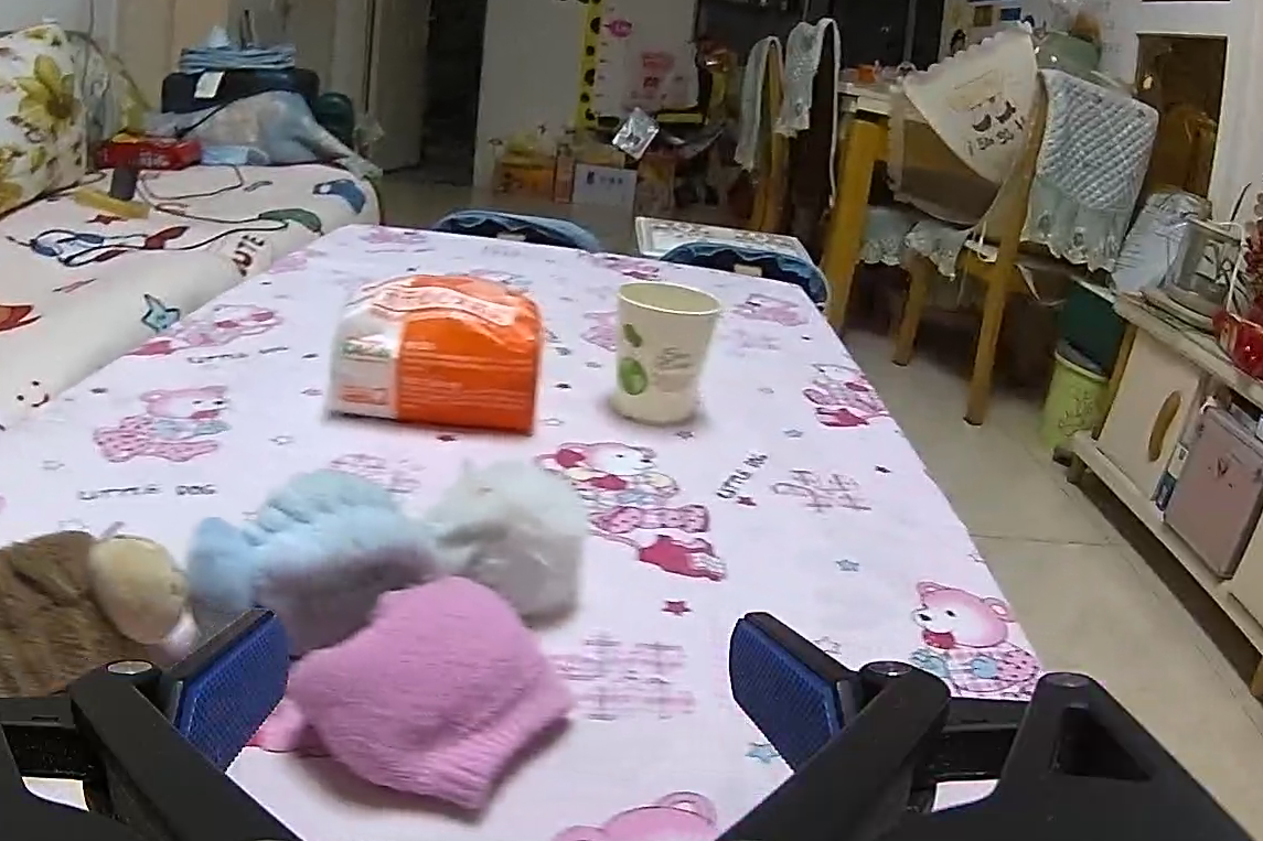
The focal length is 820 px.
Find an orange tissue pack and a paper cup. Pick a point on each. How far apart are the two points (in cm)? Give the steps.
Orange tissue pack: at (439, 365), depth: about 44.0 cm
Paper cup: at (662, 349), depth: about 46.9 cm
Difference across the image: about 12.6 cm
Depth difference = 46.9 - 44.0 = 2.9 cm
Straight-line distance = sqrt(difference across the image^2 + depth difference^2) = sqrt(12.6^2 + 2.9^2) = 12.9 cm
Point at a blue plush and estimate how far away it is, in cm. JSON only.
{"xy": [310, 539], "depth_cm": 25.5}
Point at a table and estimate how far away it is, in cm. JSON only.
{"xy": [836, 499], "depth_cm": 42.2}
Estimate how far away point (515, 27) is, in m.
3.68
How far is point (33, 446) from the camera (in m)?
0.39
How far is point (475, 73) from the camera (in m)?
4.42
